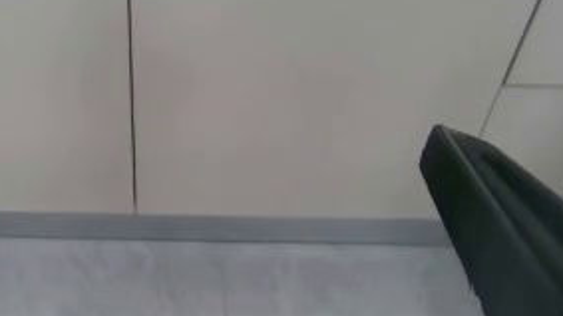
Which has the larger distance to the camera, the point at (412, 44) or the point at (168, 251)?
The point at (168, 251).
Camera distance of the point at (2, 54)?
Approximately 0.672 m.
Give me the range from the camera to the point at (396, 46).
Approximately 0.752 m.
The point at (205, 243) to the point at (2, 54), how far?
Approximately 0.447 m.
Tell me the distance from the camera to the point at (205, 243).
Approximately 0.996 m.
